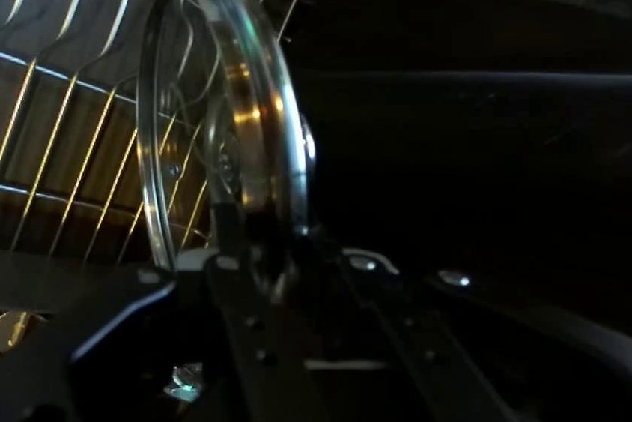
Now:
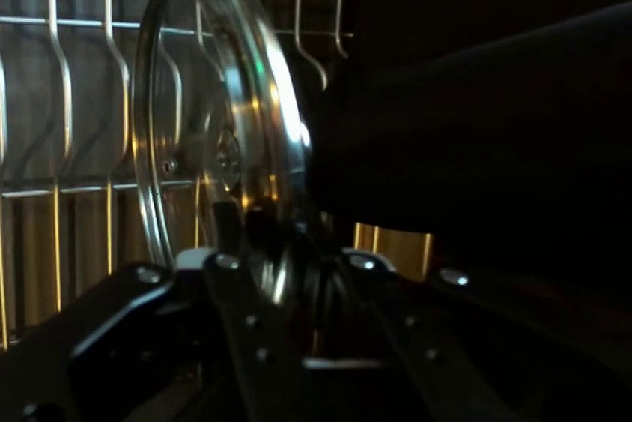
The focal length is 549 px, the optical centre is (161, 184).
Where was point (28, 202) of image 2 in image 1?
[3, 64]
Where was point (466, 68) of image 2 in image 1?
[359, 84]
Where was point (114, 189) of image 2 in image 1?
[76, 83]
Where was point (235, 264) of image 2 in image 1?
on the gripper
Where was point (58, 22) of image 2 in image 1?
out of view
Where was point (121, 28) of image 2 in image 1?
out of view
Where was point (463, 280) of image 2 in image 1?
on the gripper
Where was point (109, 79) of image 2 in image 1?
out of view
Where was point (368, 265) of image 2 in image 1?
on the gripper
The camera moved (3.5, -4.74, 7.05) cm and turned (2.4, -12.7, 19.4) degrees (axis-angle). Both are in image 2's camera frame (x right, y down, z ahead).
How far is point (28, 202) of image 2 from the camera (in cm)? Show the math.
Same point in image 1: (3, 64)
Lens distortion: small
Corrected for the turn = (3, 64) rotated by (-2.4, 12.7, -19.4) degrees = (102, 129)
Disparity in x = 102 - 28 = 74 px
Pixels from centre = 102 - 161 = -59 px
Depth = (focal length × move right - pixels from centre × move ahead) / disparity = (549 × 3.5 - (-59) × 7.05) / 74 = (1921.5 - (-415.95)) / 74 = 2337.45 / 74 = 31.6 cm
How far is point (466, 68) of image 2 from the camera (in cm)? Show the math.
Same point in image 1: (359, 84)
Lens distortion: small
Corrected for the turn = (359, 84) rotated by (-2.4, 12.7, -19.4) degrees = (458, 11)
Disparity in y = 11 - 68 = -57 px
Pixels from centre = 11 - 184 = -173 px
Depth = (focal length × move down - pixels from centre × move ahead) / disparity = (549 × (-4.74) - (-173) × 7.05) / (-57) = (-2602.26 - (-1219.65)) / (-57) = -1382.61 / (-57) = 24.3 cm
